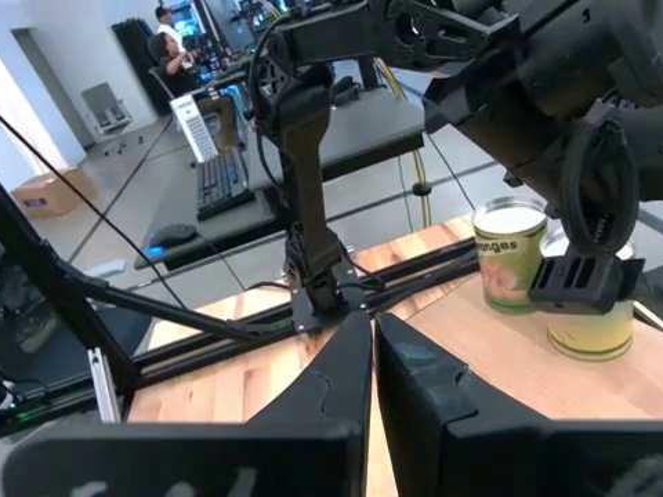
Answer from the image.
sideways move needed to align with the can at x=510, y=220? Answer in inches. right 6.1
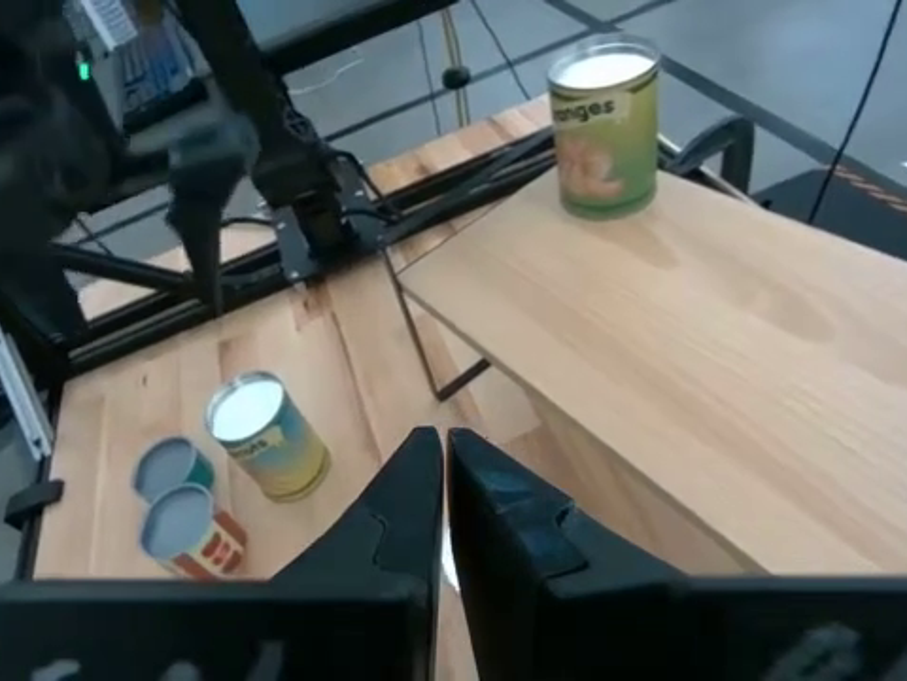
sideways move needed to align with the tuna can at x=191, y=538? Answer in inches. left 6.3
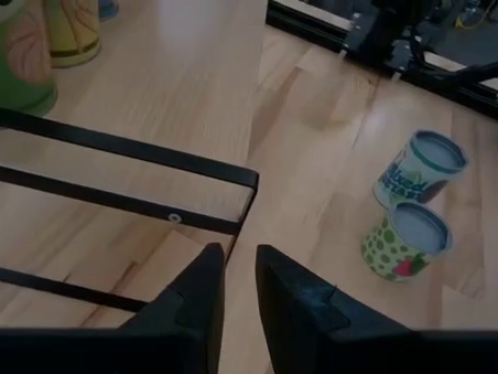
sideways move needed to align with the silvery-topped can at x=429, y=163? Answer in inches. right 8.7
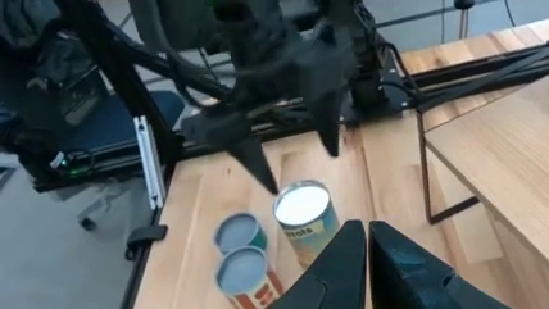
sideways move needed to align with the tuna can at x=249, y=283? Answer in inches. left 3.9
